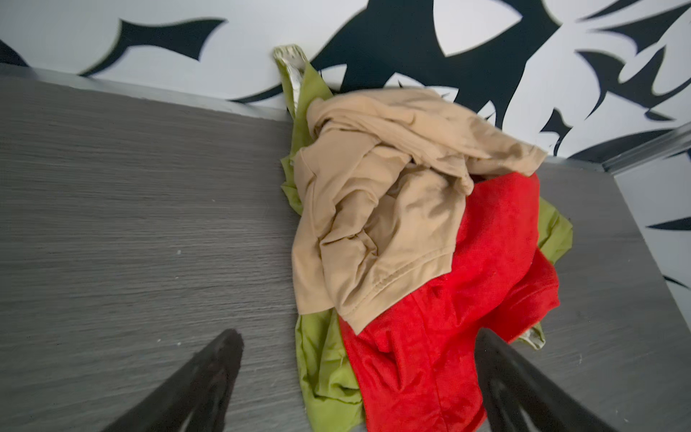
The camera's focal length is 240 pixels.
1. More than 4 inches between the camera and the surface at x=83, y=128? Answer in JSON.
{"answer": true}
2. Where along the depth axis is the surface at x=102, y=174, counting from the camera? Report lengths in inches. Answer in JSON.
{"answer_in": 9.0}
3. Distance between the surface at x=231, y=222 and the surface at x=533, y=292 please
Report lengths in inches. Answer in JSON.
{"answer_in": 12.3}
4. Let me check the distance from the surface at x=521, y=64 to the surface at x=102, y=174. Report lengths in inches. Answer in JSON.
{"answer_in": 19.9}
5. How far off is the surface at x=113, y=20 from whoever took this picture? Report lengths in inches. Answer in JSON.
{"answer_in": 9.5}
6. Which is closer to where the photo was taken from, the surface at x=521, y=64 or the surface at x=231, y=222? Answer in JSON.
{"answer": "surface at x=231, y=222"}
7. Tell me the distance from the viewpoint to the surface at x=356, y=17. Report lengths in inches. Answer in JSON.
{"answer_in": 10.4}
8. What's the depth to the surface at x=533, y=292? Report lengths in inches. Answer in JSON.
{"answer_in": 9.4}
